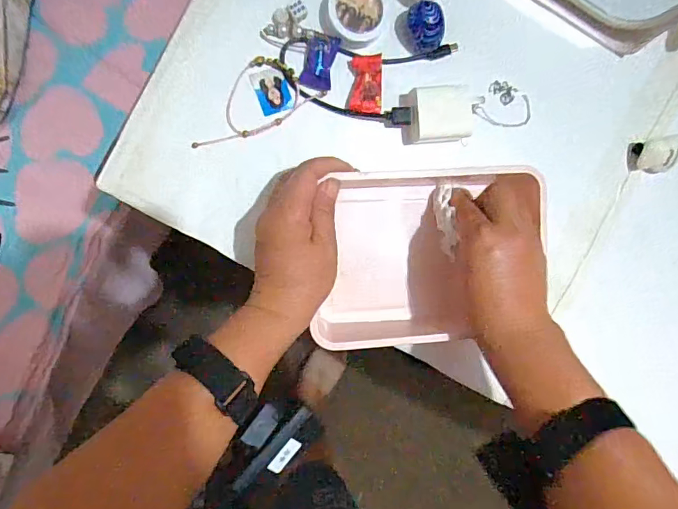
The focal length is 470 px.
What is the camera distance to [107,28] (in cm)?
66.2

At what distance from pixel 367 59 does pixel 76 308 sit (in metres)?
0.57

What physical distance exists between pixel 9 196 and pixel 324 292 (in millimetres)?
564

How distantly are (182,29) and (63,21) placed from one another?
367 millimetres

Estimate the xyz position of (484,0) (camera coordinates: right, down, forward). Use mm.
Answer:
(129, -224, 414)

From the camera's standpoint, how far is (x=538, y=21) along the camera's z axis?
0.43 m

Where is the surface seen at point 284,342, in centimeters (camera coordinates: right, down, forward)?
(-3.8, 6.1, 32.2)

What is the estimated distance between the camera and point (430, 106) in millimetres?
425

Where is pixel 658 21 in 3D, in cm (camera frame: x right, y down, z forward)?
(27.6, -20.2, 40.4)

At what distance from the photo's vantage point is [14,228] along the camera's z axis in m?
0.67

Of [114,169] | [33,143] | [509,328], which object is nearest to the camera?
[509,328]

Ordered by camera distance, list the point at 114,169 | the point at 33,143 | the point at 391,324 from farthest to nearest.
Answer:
1. the point at 33,143
2. the point at 391,324
3. the point at 114,169

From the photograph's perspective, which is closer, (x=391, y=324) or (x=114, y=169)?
(x=114, y=169)

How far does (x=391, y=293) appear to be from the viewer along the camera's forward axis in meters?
0.43

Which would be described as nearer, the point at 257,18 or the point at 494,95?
the point at 257,18

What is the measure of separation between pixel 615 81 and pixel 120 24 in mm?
636

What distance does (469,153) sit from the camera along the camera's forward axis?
434 mm

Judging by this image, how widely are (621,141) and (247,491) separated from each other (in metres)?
0.46

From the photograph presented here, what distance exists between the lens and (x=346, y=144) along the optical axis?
41.4 centimetres

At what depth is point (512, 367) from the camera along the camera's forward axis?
32.6 cm

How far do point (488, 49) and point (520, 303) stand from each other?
235mm

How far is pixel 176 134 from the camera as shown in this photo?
1.280ft

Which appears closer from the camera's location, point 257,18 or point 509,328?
point 509,328
